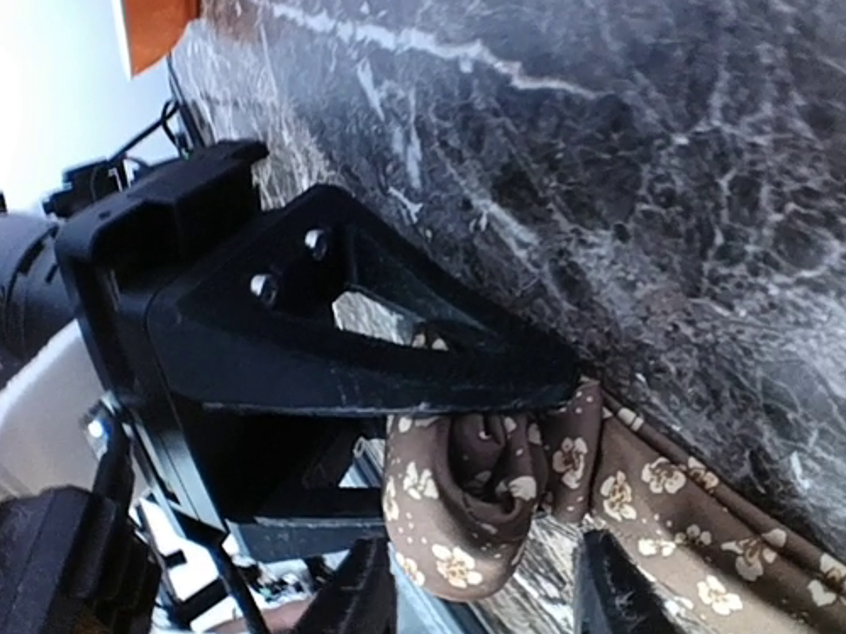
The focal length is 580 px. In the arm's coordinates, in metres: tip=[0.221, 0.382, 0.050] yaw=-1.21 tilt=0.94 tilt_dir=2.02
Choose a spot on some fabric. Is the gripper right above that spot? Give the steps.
Fabric: pixel (470, 478)
Where the gripper would land: (616, 471)
Error right in the picture ≈ -0.017 m
Error up in the picture ≈ 0.000 m
Picture right, in the arm's axes = (cos(yaw), sin(yaw)) = (cos(-1.21), sin(-1.21)) = (0.353, -0.936)
Picture up, in the arm's axes = (-sin(yaw), cos(yaw)) = (0.936, 0.353)
Move = error right × picture right + error up × picture up = -0.017 × (0.353, -0.936) + 0.000 × (0.936, 0.353) = (-0.006, 0.016) m
Goal = tip + move = (0.221, 0.382) + (-0.006, 0.016) = (0.215, 0.398) m
Length of the move = √((-0.006)² + 0.016²) = 0.017 m
Lined up (within 0.02 m)? 0.017 < 0.02, so yes
